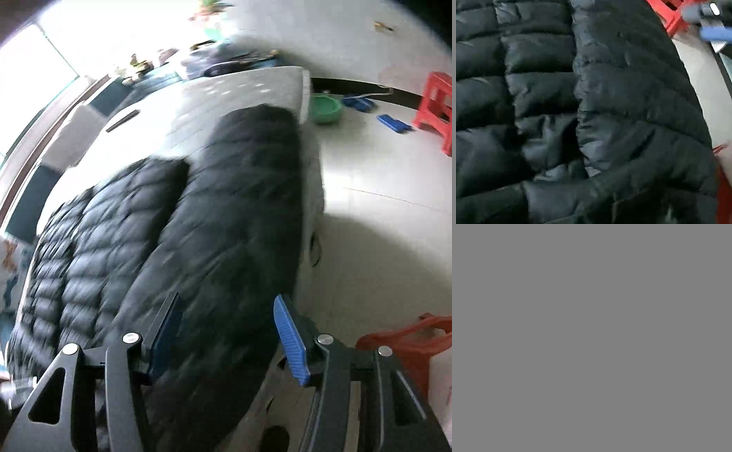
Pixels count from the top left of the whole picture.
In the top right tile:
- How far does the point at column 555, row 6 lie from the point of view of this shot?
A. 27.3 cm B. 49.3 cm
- A
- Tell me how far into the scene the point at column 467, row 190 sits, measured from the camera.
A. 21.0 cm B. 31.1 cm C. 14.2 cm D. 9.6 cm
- C
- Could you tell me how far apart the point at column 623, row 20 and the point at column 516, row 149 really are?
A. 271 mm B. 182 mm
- B
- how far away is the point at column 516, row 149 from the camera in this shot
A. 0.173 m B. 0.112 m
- A
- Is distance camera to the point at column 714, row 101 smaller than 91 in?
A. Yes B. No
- A
